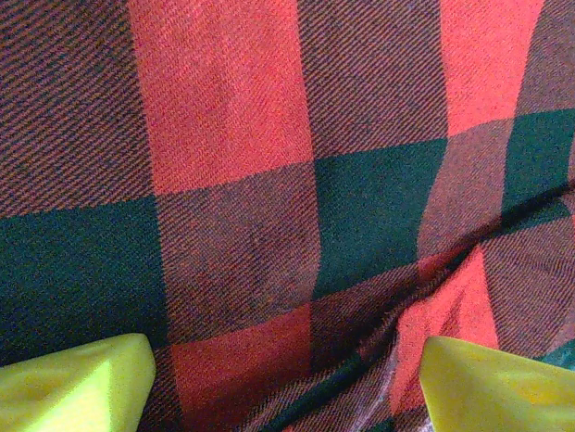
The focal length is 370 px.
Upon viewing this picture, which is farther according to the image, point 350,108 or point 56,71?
point 350,108

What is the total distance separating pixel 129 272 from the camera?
8.4cm

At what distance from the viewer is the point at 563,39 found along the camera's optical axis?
125mm

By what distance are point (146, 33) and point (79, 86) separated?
17mm

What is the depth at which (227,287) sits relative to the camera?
0.094 metres

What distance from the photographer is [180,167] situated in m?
0.083

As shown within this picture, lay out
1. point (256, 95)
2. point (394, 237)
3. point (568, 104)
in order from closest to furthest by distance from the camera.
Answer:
point (256, 95), point (394, 237), point (568, 104)

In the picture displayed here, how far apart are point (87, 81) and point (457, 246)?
0.119 meters

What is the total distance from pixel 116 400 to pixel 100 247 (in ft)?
0.107

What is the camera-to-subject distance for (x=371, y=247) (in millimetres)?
109

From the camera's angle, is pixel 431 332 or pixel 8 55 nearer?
pixel 8 55

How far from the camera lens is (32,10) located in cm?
6.7

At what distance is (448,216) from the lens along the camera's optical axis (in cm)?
12.1

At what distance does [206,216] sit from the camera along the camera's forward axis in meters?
0.089

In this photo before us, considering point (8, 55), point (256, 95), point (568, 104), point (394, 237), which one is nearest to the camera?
point (8, 55)

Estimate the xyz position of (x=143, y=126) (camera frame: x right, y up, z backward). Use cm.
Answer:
(-3.1, 1.9, -7.8)

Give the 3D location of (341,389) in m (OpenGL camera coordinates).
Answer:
(0.016, -0.050, -0.105)

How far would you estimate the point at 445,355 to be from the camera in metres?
0.081

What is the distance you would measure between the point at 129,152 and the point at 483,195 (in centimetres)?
11.4

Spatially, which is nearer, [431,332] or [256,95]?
[256,95]

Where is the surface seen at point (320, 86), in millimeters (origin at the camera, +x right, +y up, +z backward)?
(8, 33, -93)

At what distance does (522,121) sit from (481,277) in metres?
0.056

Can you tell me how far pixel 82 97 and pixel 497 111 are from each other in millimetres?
121
